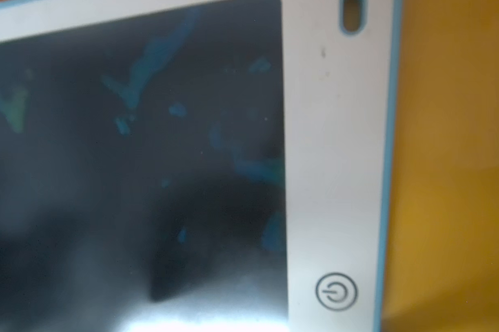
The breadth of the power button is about 12 millimeters.
